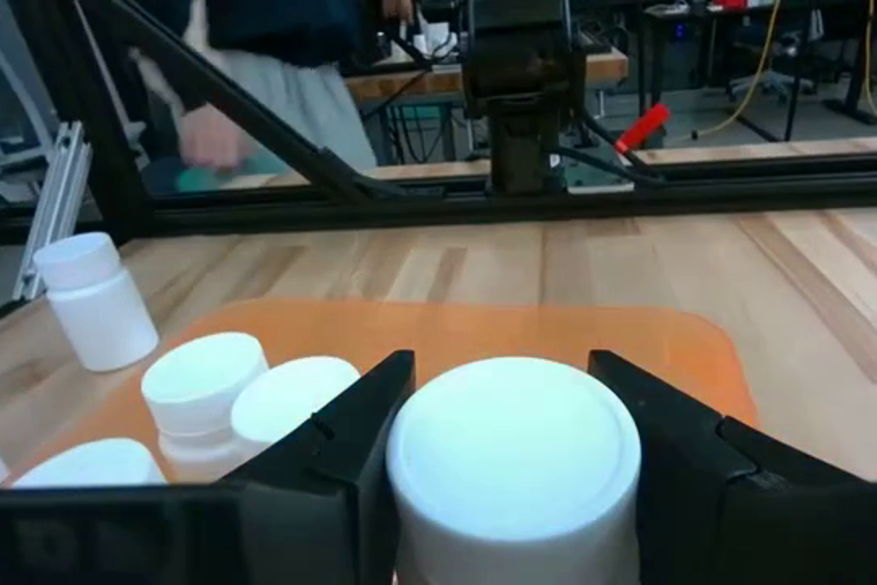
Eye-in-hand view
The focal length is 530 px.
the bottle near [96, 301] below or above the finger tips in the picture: above
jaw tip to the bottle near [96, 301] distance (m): 0.264
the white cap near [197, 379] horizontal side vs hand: left
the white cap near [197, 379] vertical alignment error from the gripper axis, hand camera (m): down 0.022
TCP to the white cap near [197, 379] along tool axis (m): 0.037
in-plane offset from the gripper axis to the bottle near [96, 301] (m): left 0.204 / down 0.048
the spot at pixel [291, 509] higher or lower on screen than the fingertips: lower
